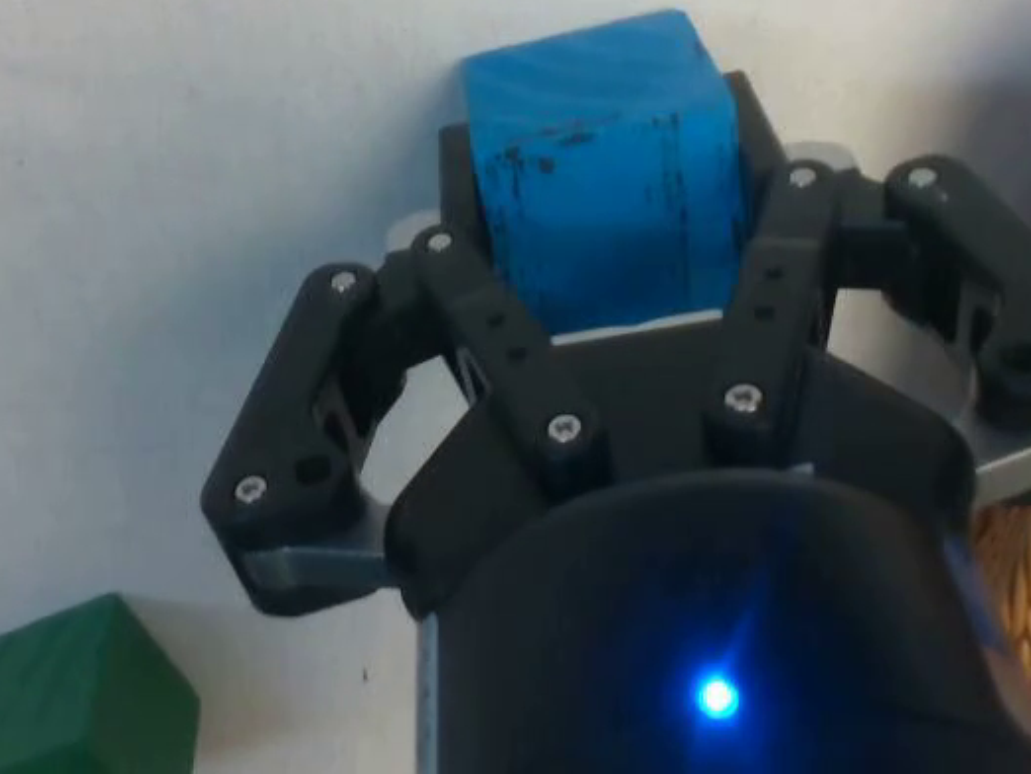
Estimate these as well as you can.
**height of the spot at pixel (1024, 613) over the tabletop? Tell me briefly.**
Its height is 6.7 centimeters.

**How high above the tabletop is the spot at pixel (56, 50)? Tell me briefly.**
Its height is 0.0 centimeters.

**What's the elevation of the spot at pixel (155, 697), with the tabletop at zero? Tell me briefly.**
Its height is 1.7 centimeters.

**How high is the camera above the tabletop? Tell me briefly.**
It's 25.3 centimeters up.

